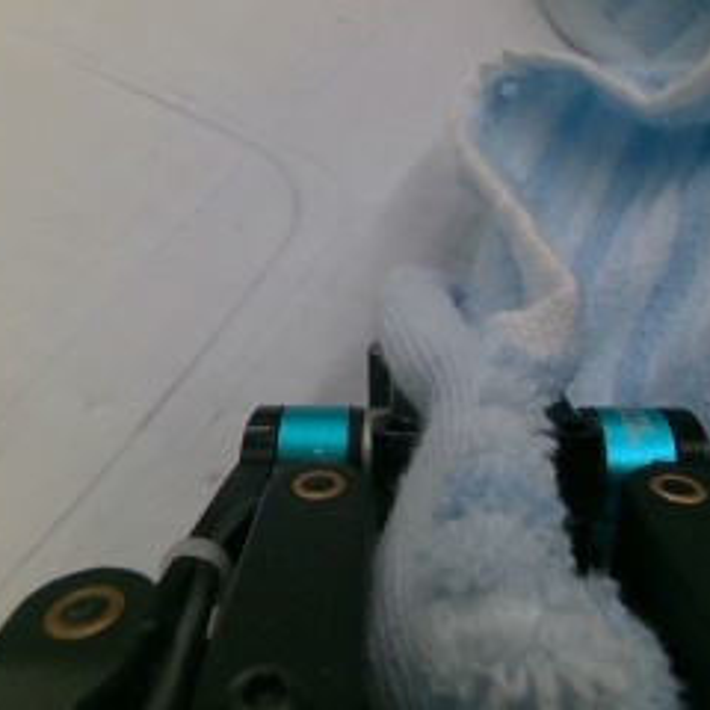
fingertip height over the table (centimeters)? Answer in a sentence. To bring its tips level with the table, the hand must descend 1.7cm.
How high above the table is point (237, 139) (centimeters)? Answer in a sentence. Measured up from the table, point (237, 139) is at 0.0cm.
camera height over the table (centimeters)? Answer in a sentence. The camera is 11.8cm above the table.
